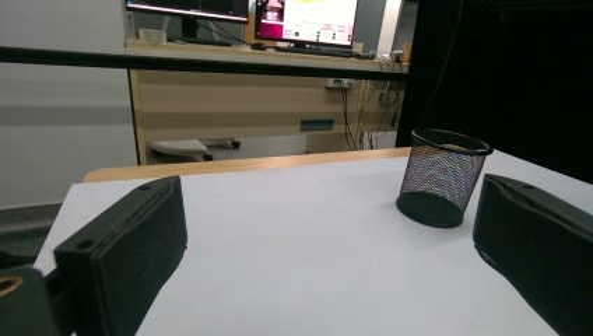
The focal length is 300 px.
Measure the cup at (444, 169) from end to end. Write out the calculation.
Real size ≈ 12.3 cm
Edge pixels: (430, 225), (454, 133)
Size in pixels = √((454 − 430)² + (225 − 133)²) = 95 px
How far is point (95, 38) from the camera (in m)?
1.128
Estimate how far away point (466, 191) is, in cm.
34.5
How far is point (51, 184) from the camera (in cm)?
125.0
